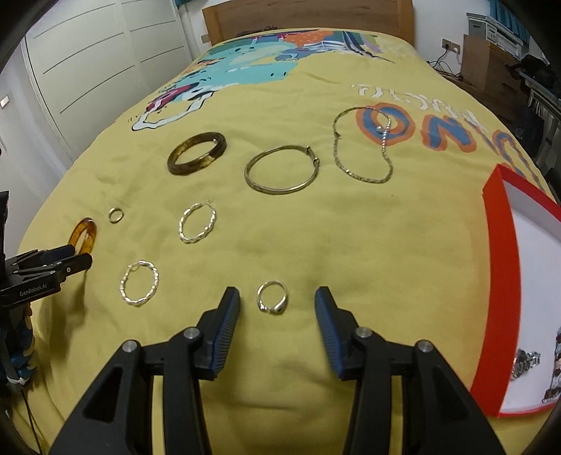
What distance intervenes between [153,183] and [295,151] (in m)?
0.165

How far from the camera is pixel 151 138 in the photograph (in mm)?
300

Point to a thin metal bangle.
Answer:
(282,170)

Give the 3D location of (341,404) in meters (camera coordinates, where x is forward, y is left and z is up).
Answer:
(0.085, -0.034, -0.090)

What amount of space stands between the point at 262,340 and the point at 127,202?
22.1 centimetres

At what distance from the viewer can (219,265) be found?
0.470ft

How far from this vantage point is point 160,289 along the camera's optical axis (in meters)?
0.141

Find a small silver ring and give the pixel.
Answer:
(272, 298)

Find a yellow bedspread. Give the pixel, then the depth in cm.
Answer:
(315,245), 13.9 cm

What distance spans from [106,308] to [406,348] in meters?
0.214

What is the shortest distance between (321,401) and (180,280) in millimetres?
121

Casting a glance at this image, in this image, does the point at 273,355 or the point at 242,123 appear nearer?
the point at 273,355

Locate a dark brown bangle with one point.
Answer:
(196, 154)

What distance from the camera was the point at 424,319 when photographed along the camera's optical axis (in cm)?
9.8

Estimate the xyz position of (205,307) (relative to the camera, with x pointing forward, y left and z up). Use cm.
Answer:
(12.7, 4.6, -4.6)

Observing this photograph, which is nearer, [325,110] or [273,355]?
[273,355]

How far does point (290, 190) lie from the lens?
169mm

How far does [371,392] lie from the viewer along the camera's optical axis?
0.043 m

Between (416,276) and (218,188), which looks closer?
(416,276)

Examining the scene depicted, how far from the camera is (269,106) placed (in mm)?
274

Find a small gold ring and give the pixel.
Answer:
(116, 214)

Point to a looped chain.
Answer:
(363,147)

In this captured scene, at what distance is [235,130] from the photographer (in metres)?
0.245
